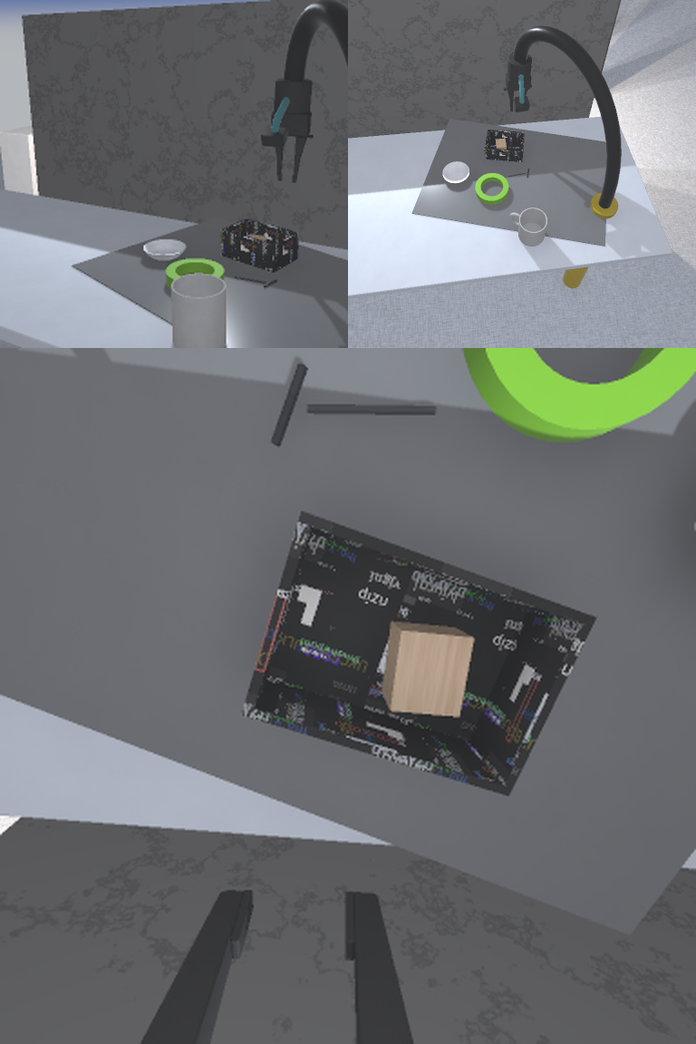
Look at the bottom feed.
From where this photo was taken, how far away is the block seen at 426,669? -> 229 millimeters
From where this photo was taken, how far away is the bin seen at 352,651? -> 260 millimeters
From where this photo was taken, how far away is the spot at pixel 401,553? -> 192 millimeters
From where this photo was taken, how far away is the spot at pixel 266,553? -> 246 millimeters
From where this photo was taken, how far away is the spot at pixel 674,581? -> 262 millimeters
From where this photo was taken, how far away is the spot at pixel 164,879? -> 616 millimeters
